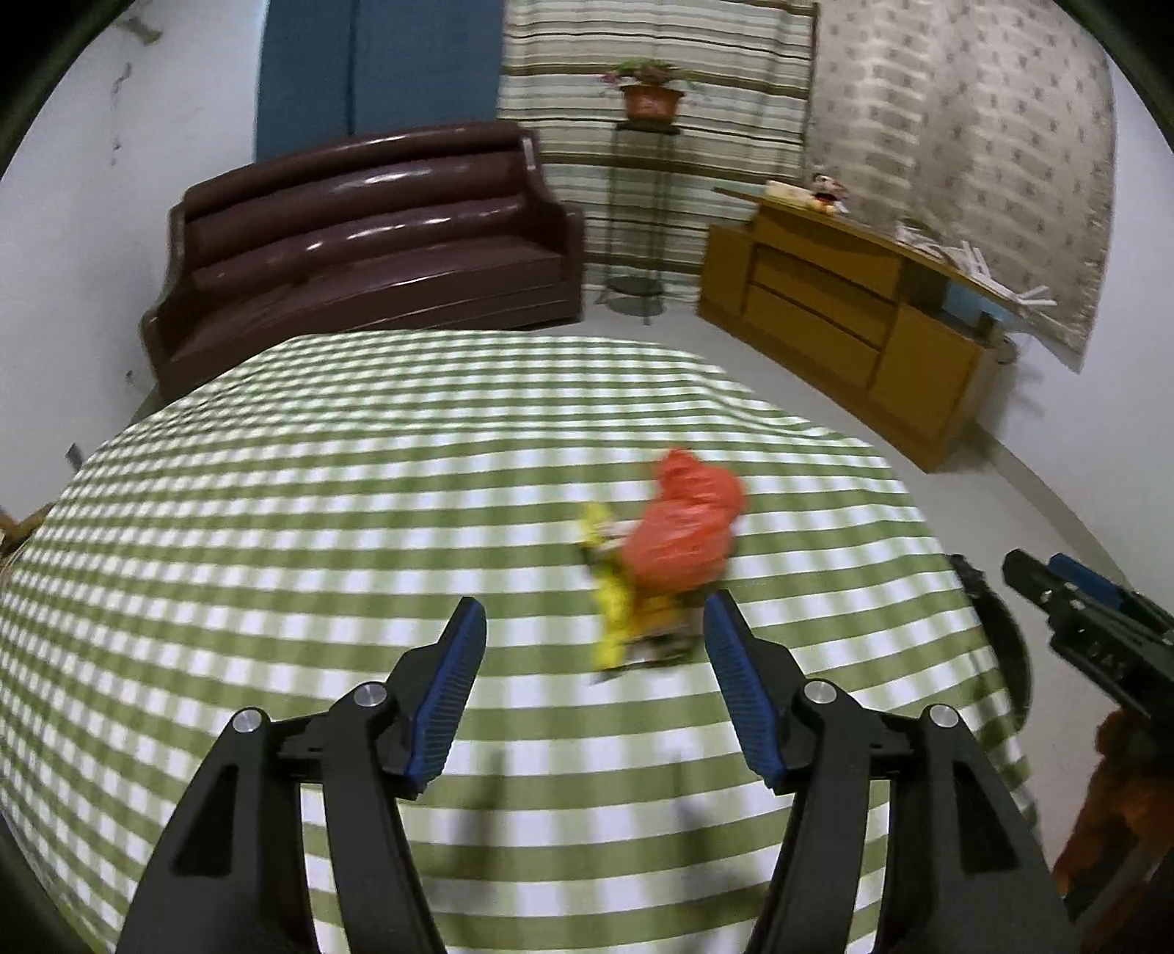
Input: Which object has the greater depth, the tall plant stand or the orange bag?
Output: The tall plant stand is the more distant one.
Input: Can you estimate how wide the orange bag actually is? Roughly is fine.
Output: Around 37mm across.
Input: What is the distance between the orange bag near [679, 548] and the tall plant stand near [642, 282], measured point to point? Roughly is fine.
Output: It comes to 2108mm.
